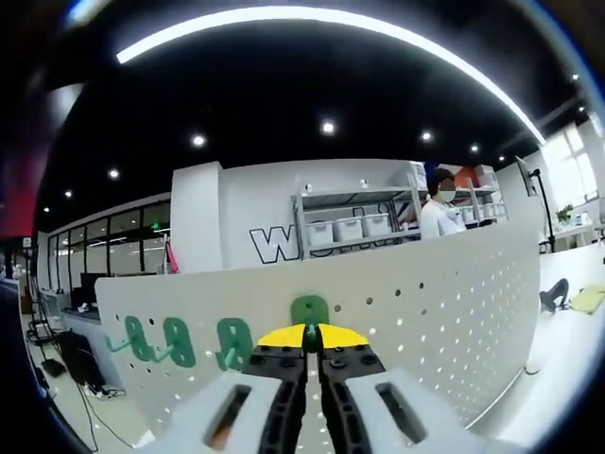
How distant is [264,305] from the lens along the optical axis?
131mm

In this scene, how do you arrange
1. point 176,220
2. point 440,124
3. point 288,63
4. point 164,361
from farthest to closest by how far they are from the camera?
point 440,124, point 176,220, point 288,63, point 164,361

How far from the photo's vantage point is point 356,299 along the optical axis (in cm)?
14.0

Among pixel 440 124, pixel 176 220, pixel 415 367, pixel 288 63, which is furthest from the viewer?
pixel 440 124

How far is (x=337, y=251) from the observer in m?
2.654

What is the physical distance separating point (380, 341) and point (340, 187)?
9.247 ft

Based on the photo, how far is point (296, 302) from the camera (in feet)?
0.439

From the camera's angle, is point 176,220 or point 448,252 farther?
point 176,220

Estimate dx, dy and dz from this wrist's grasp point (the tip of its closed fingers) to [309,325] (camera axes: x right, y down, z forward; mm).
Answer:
(4, 12, -2)

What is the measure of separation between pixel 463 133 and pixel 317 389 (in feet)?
14.055

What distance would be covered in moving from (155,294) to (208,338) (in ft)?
0.185

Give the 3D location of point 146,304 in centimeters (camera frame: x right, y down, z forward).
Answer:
(-13.4, 6.1, 11.8)

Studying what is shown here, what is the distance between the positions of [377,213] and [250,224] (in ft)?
6.026

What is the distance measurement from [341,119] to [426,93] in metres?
1.318

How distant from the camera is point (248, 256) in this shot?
2.497 metres

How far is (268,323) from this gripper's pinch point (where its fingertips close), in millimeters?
30

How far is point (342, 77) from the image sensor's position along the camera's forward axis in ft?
5.682

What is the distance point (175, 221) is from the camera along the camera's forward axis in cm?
216.3

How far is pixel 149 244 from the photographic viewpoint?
2679mm

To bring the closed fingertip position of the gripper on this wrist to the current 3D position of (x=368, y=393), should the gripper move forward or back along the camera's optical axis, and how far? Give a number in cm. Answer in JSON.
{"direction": "back", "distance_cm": 7.7}

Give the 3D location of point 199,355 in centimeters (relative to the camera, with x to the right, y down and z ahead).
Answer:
(-8.5, 9.7, 11.8)

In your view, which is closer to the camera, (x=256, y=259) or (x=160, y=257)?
(x=256, y=259)

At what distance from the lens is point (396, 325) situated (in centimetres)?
13.9

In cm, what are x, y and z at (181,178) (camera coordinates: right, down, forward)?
(-173.0, -72.4, 226.5)

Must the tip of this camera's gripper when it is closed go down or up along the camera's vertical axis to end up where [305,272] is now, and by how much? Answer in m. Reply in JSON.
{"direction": "up", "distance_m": 0.021}

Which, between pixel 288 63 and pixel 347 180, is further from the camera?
pixel 347 180

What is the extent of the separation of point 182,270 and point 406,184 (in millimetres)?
3121
